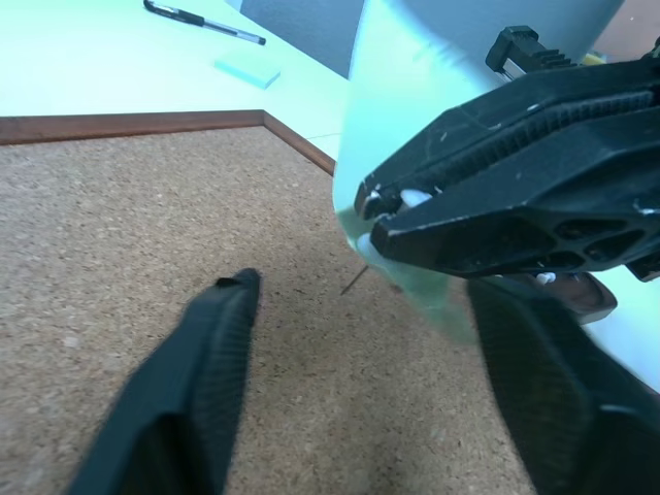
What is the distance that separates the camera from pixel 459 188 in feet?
0.218

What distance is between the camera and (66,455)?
0.287 ft

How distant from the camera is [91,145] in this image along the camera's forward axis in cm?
17.9

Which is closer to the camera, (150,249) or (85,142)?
(150,249)

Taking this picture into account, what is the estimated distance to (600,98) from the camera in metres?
0.071

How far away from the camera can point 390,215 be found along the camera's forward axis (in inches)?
2.82

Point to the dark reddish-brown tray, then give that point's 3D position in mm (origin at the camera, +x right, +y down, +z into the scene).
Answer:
[592,295], at (193, 33, 296)

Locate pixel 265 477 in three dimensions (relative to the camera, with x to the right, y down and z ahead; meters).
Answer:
(-0.016, 0.057, 0.101)

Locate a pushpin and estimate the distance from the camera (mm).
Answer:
(357, 275), 186 mm

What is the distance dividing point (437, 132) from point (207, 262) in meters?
0.106

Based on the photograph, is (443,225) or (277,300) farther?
(277,300)

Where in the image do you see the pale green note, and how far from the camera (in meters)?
[413, 112], 0.087 meters

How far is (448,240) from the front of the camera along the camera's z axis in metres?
0.067

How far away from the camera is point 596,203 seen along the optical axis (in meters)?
0.063

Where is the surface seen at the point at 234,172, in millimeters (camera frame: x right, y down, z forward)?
(-51, -41, 214)

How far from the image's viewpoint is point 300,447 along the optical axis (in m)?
0.111

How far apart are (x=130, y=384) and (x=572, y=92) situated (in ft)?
0.303

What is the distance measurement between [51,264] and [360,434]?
108 millimetres

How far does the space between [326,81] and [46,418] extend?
21.14 inches

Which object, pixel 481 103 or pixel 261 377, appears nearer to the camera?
pixel 481 103
